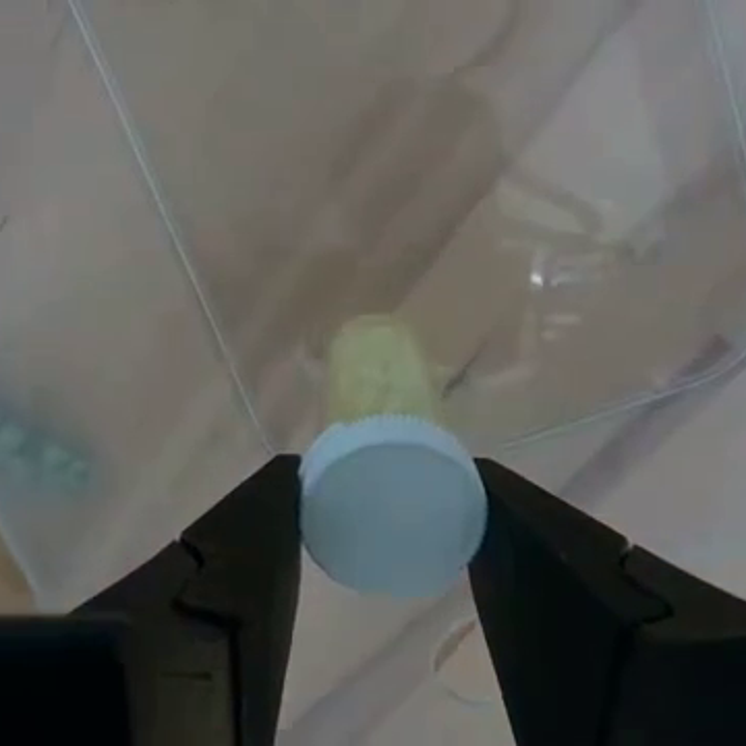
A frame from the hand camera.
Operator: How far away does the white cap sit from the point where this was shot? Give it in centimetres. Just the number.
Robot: 9.1
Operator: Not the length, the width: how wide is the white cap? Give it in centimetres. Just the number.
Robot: 2.5
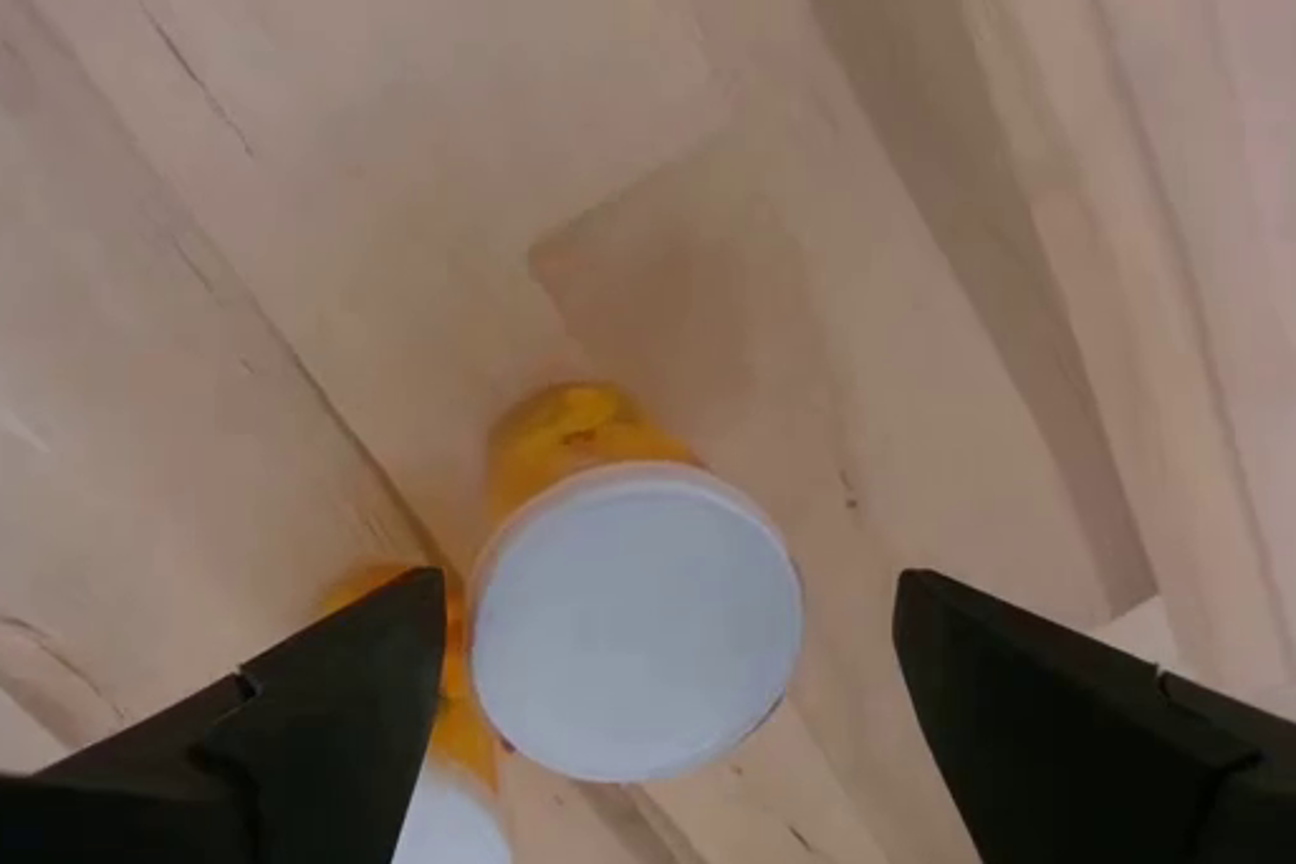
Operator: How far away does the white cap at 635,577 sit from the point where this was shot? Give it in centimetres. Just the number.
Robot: 10.3
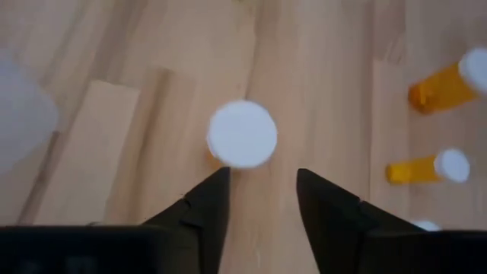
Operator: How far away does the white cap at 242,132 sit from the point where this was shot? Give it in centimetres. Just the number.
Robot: 16.3
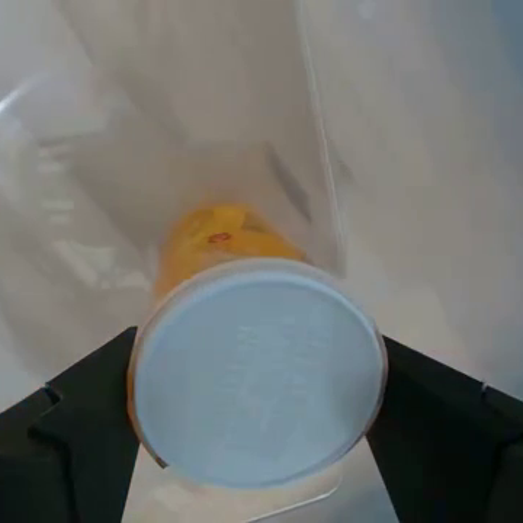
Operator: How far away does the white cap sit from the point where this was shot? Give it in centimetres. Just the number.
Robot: 7.9
